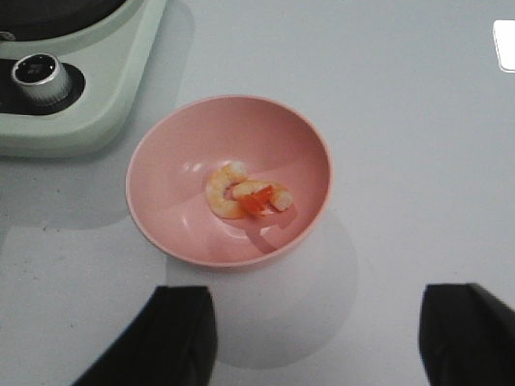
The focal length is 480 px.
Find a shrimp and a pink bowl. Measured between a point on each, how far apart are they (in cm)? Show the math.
Shrimp: at (233, 173), depth ≈ 35.6 cm
Pink bowl: at (255, 131), depth ≈ 35.8 cm
Gap across the image ≈ 3.6 cm
Depth gap = 35.8 - 35.6 = 0.2 cm
Total distance = √(gap across the image² + depth gap²) = √(3.6² + 0.2²) = 3.6 cm
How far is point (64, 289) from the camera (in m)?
0.330
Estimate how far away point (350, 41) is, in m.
0.465
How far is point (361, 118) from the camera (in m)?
0.415
